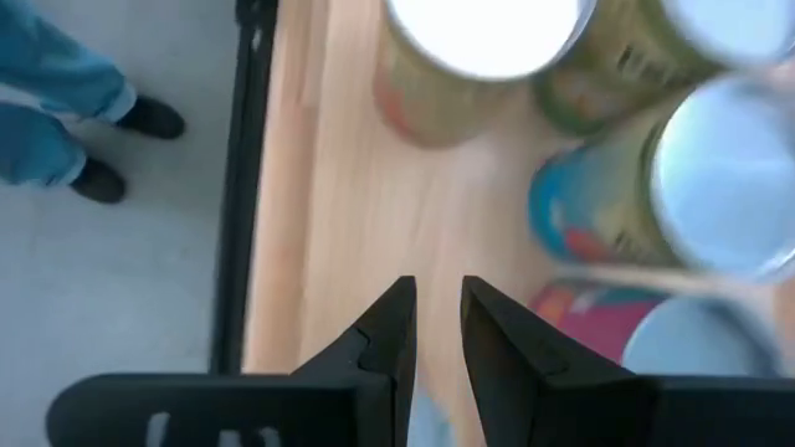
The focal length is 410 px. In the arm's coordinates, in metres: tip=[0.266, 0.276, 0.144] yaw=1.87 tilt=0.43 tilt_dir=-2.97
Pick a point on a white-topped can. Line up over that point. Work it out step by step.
White-topped can: at (485, 37)
Going straight down, the gripper lands at: (412, 272)
Error right in the picture ≈ 0.015 m
Error up in the picture ≈ 0.077 m
Picture right, in the arm's axes = (cos(yaw), sin(yaw)) = (cos(1.87), sin(1.87)) = (-0.295, 0.956)
Picture up, in the arm's axes = (-sin(yaw), cos(yaw)) = (-0.956, -0.295)
Move = error right × picture right + error up × picture up = 0.015 × (-0.295, 0.956) + 0.077 × (-0.956, -0.295) = (-0.078, -0.008) m
Target = tip + move = (0.266, 0.276) + (-0.078, -0.008) = (0.188, 0.268) m
Distance to move = √((-0.078)² + (-0.008)²) = 0.078 m
Already lined up (within 0.02 m)? 0.078 ≥ 0.02, so no
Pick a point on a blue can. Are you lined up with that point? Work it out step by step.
Blue can: at (696, 174)
Going straight down, the gripper lands at: (412, 272)
Error right in the picture ≈ 0.083 m
Error up in the picture ≈ 0.036 m
Picture right, in the arm's axes = (cos(yaw), sin(yaw)) = (cos(1.87), sin(1.87)) = (-0.295, 0.956)
Picture up, in the arm's axes = (-sin(yaw), cos(yaw)) = (-0.956, -0.295)
Move = error right × picture right + error up × picture up = 0.083 × (-0.295, 0.956) + 0.036 × (-0.956, -0.295) = (-0.059, 0.069) m
Target = tip + move = (0.266, 0.276) + (-0.059, 0.069) = (0.207, 0.345) m
Distance to move = √((-0.059)² + 0.069²) = 0.091 m
Lined up (within 0.02 m)? 0.091 ≥ 0.02, so no
